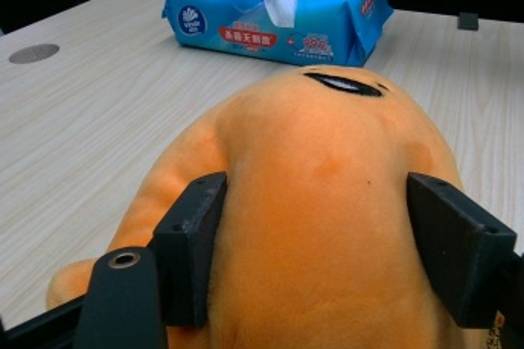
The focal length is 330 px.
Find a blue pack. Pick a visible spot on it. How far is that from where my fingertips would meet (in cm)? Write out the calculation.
Where the fingertips would meet: pixel (318, 194), depth ≈ 11.2 cm
Blue pack: pixel (306, 28), depth ≈ 28.2 cm
Forward = object depth - fingertip depth = 28.2 - 11.2 = 17.0 cm
Right of the fingertips ≈ 0.7 cm
Down from the fingertips ≈ -13.2 cm
Distance = sqrt(forward^2 + right^2 + down^2) = sqrt(17.0^2 + 0.7^2 + (-13.2)^2) = 21.5 cm
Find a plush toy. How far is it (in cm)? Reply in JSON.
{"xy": [317, 139], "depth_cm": 8.8}
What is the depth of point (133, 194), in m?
0.205
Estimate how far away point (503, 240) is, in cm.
6.8
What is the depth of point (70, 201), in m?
0.203
